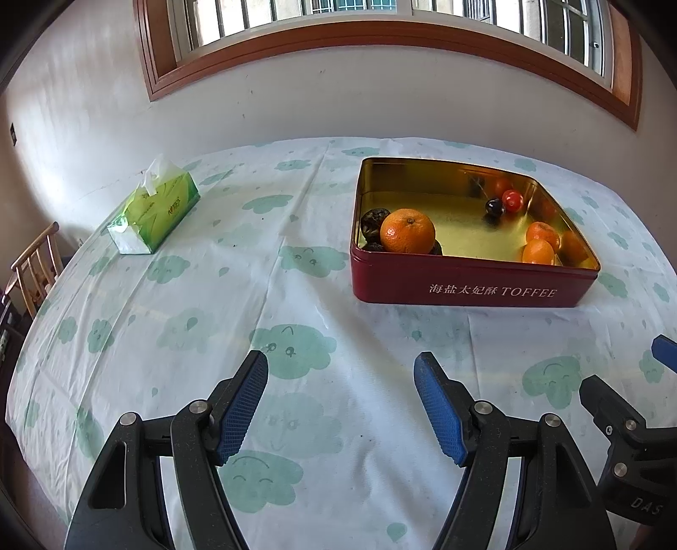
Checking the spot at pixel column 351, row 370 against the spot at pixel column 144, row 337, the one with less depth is the spot at pixel column 351, row 370.
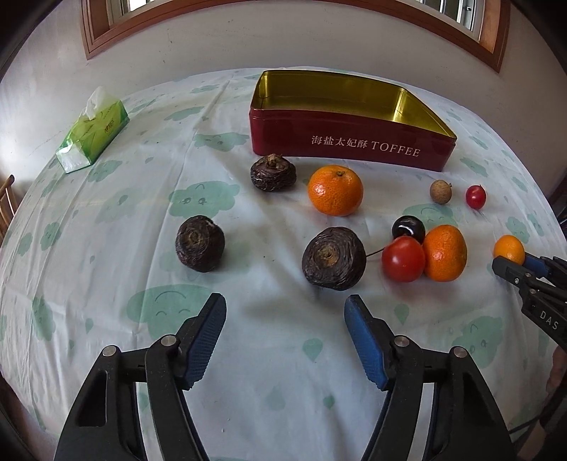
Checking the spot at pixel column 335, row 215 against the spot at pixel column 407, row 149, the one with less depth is the spot at pixel column 335, row 215.
